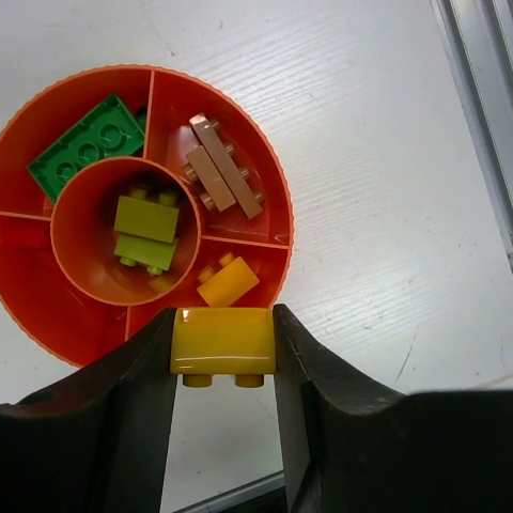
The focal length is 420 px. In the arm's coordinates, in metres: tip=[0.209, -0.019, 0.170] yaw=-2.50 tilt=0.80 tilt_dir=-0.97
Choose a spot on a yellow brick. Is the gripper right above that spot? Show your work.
Yellow brick: pixel (229, 282)
Where the gripper would land: (226, 314)
Error right in the image: about 0.001 m
Error up in the image: about 0.000 m
Image right, in the arm's axes = (cos(yaw), sin(yaw)) = (cos(-2.50), sin(-2.50)) = (-0.801, -0.598)
Image up, in the arm's axes = (-sin(yaw), cos(yaw)) = (0.598, -0.801)
Move = error right * image right + error up * image up = 0.001 * (-0.801, -0.598) + 0.000 * (0.598, -0.801) = (-0.001, -0.001) m
New position = tip + move = (0.209, -0.019) + (-0.001, -0.001) = (0.208, -0.020) m
Distance to move = sqrt((-0.001)^2 + (-0.001)^2) = 0.001 m
Lined up (within 0.02 m)? 0.001 < 0.02, so yes
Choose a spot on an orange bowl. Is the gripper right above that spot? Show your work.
Orange bowl: pixel (14, 310)
Where the gripper would land: (226, 314)
Error right in the image: about -0.102 m
Error up in the image: about -0.008 m
Image right, in the arm's axes = (cos(yaw), sin(yaw)) = (cos(-2.50), sin(-2.50)) = (-0.801, -0.598)
Image up, in the arm's axes = (-sin(yaw), cos(yaw)) = (0.598, -0.801)
Move = error right * image right + error up * image up = -0.102 * (-0.801, -0.598) + (-0.008) * (0.598, -0.801) = (0.077, 0.067) m
New position = tip + move = (0.209, -0.019) + (0.077, 0.067) = (0.286, 0.048) m
Distance to move = sqrt(0.077^2 + 0.067^2) = 0.102 m
Lined up (within 0.02 m)? 0.102 >= 0.02, so no
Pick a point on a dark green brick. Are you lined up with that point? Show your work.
Dark green brick: pixel (88, 145)
Where the gripper would land: (226, 314)
Error right in the image: about -0.072 m
Error up in the image: about 0.075 m
Image right, in the arm's axes = (cos(yaw), sin(yaw)) = (cos(-2.50), sin(-2.50)) = (-0.801, -0.598)
Image up, in the arm's axes = (-sin(yaw), cos(yaw)) = (0.598, -0.801)
Move = error right * image right + error up * image up = -0.072 * (-0.801, -0.598) + 0.075 * (0.598, -0.801) = (0.103, -0.017) m
New position = tip + move = (0.209, -0.019) + (0.103, -0.017) = (0.312, -0.036) m
Distance to move = sqrt(0.103^2 + (-0.017)^2) = 0.104 m
Lined up (within 0.02 m)? 0.104 >= 0.02, so no
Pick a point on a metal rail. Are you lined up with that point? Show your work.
Metal rail: pixel (512, 160)
Where the gripper would land: (226, 314)
Error right in the image: about 0.220 m
Error up in the image: about 0.079 m
Image right, in the arm's axes = (cos(yaw), sin(yaw)) = (cos(-2.50), sin(-2.50)) = (-0.801, -0.598)
Image up, in the arm's axes = (-sin(yaw), cos(yaw)) = (0.598, -0.801)
Move = error right * image right + error up * image up = 0.220 * (-0.801, -0.598) + 0.079 * (0.598, -0.801) = (-0.129, -0.195) m
New position = tip + move = (0.209, -0.019) + (-0.129, -0.195) = (0.080, -0.214) m
Distance to move = sqrt((-0.129)^2 + (-0.195)^2) = 0.234 m
Lined up (within 0.02 m)? 0.234 >= 0.02, so no
